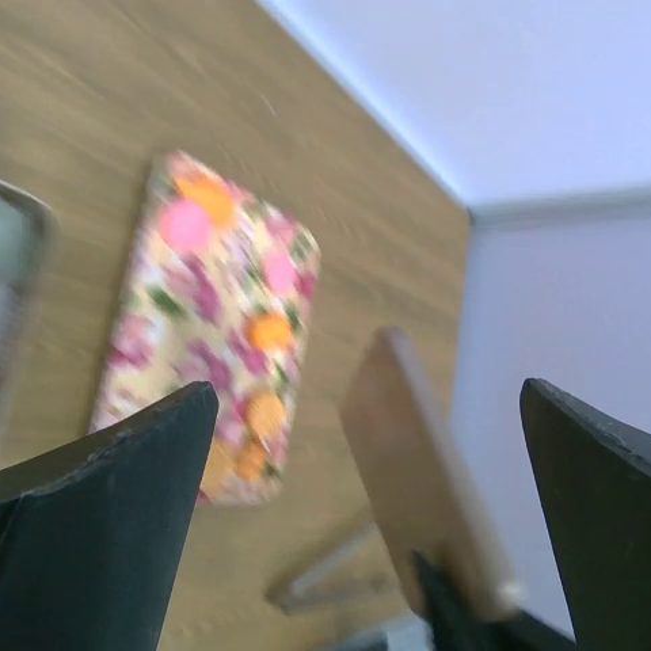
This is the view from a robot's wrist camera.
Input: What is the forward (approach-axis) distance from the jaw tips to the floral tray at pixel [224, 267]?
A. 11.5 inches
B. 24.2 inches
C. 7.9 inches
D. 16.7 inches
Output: A
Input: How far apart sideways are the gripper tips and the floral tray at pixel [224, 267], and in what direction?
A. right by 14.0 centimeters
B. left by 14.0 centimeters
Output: B
